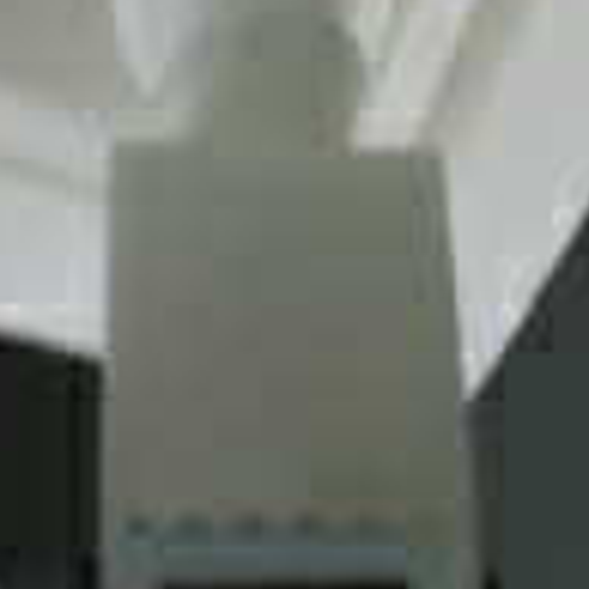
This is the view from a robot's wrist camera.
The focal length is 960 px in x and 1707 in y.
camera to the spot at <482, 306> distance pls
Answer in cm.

I'd estimate 14.8 centimetres.

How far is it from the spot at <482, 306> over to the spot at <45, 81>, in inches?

It comes to 2.7 inches.

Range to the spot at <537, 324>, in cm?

Close to 20.0 centimetres.

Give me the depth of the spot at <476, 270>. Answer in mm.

It's about 144 millimetres away.

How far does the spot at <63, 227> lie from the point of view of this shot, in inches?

Around 5.1 inches.

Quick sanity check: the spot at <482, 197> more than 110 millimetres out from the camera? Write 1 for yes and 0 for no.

1

